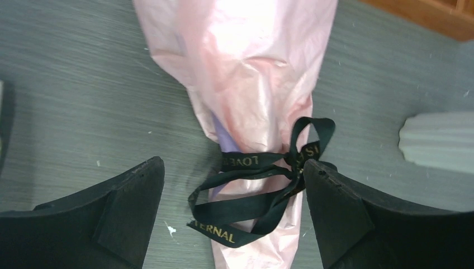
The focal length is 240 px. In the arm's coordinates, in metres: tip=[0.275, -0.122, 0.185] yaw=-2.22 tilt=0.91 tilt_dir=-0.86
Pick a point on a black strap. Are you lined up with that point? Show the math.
Black strap: pixel (249, 166)
Where the gripper would land if lowered vertically: (200, 151)
Offset right in the image ≈ 0.047 m
Offset up in the image ≈ -0.014 m
Image right, in the arm's axes = (cos(yaw), sin(yaw)) = (cos(-2.22), sin(-2.22)) = (-0.605, -0.797)
Image up, in the arm's axes = (-sin(yaw), cos(yaw)) = (0.797, -0.605)
Move = offset right * image right + offset up * image up = 0.047 * (-0.605, -0.797) + (-0.014) * (0.797, -0.605) = (-0.040, -0.029) m
Goal = tip + move = (0.275, -0.122) + (-0.040, -0.029) = (0.235, -0.151) m
Length of the move = sqrt((-0.040)^2 + (-0.029)^2) = 0.049 m
Lined up (within 0.02 m)? 0.049 >= 0.02, so no
